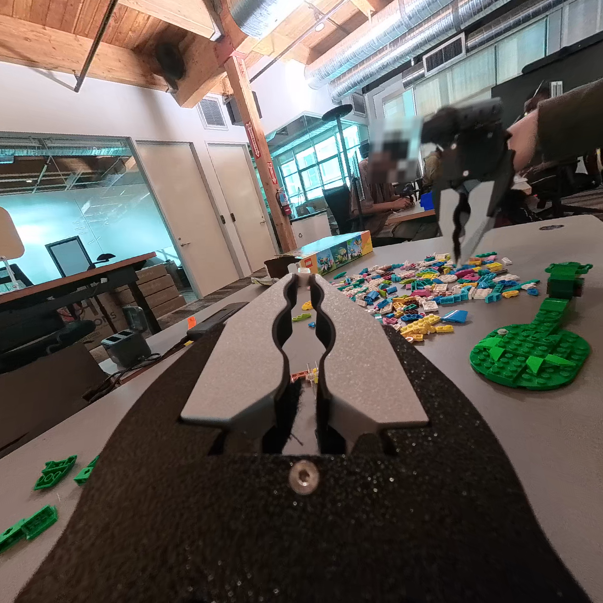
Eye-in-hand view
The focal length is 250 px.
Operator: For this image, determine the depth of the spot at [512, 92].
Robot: around 408.5 cm
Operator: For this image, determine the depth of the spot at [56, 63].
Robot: around 281.3 cm
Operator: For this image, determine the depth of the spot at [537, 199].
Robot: around 247.2 cm
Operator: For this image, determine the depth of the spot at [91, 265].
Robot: around 196.3 cm
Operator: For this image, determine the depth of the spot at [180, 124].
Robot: around 399.1 cm
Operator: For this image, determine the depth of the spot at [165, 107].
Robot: around 381.5 cm
